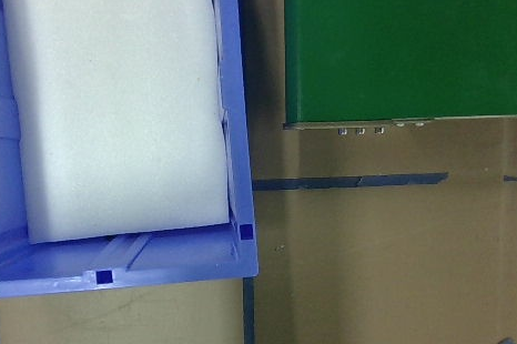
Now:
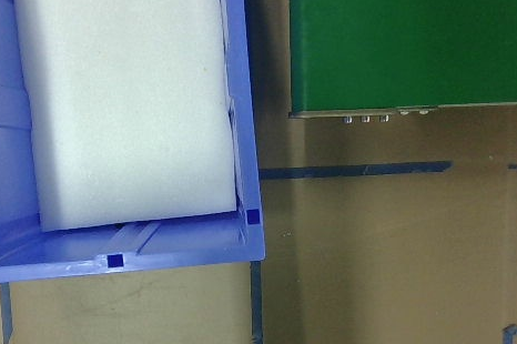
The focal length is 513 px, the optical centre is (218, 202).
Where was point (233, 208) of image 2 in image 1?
[225, 220]
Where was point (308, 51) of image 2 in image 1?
[303, 62]
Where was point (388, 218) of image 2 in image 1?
[383, 230]
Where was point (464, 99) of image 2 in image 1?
[460, 112]
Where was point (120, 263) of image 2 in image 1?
[109, 279]
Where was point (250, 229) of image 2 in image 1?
[243, 244]
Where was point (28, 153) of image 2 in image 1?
[16, 163]
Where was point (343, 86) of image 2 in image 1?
[338, 97]
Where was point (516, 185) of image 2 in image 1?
[511, 198]
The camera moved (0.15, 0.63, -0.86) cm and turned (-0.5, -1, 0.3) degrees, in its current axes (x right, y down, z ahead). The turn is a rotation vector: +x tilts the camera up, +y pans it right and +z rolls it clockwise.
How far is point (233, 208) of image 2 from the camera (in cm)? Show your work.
In image 1: (225, 220)
Lens distortion: small
Without the rotation = (225, 220) rotated by (0.5, 1, -0.3) degrees = (234, 215)
Parallax in y = 215 − 208 = 7 px, too small to triangulate
Depth by eye ≈ 44.3 cm
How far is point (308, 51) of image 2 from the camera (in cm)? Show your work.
In image 1: (303, 62)
Lens distortion: small
Without the rotation = (303, 62) rotated by (0.5, 1, -0.3) degrees = (312, 56)
Parallax in y = 56 − 51 = 5 px, too small to triangulate
Depth by eye ≈ 39.5 cm
